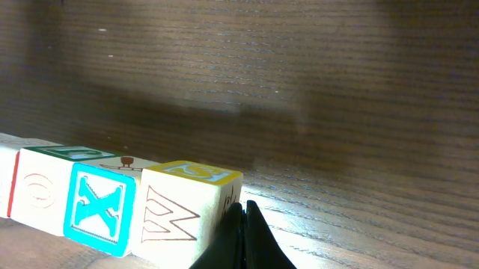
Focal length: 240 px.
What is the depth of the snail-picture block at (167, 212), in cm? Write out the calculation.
Real size ≈ 2.9 cm
Edges: (135, 206), (217, 223)
Apparent size = √((217 − 135)² + (223 − 206)²) = 84 px
Depth = focal length × real size / apparent size = 240 × 2.9 / 84 = 8.3 cm
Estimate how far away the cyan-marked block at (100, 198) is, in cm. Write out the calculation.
Real size ≈ 3.0 cm
Edges: (94, 247), (105, 169)
Apparent size = √((105 − 94)² + (247 − 169)²) = 79 px
Depth = focal length × real size / apparent size = 240 × 3.0 / 79 = 9.1 cm
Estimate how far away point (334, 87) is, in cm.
12.0
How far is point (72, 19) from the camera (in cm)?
15.6
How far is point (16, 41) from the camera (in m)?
0.17
